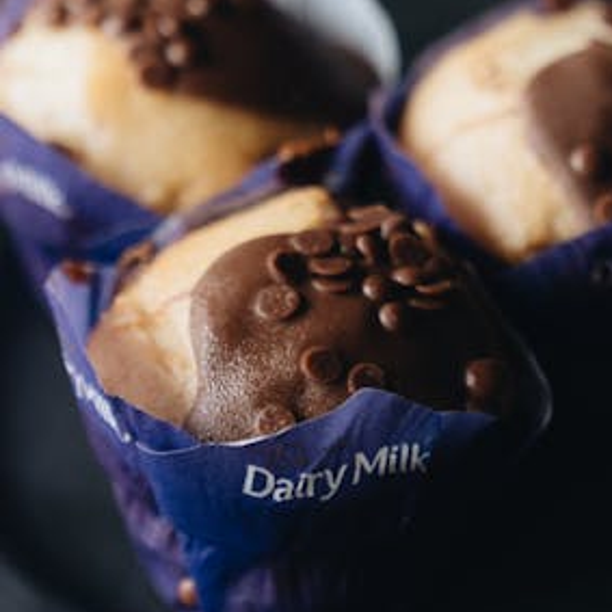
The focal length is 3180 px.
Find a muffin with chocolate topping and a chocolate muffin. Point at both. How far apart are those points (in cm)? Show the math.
Muffin with chocolate topping: at (297, 411), depth ≈ 49.9 cm
Chocolate muffin: at (299, 321), depth ≈ 50.7 cm
Difference in the image plane ≈ 1.4 cm
Depth difference = 50.7 - 49.9 = 0.8 cm
Distance = sqrt(difference in the image plane^2 + depth difference^2) = sqrt(1.4^2 + 0.8^2) = 1.6 cm
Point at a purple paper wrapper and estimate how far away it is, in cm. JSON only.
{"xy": [297, 489], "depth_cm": 50.4}
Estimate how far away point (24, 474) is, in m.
0.553
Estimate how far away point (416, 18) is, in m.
0.637
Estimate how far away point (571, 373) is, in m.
0.562
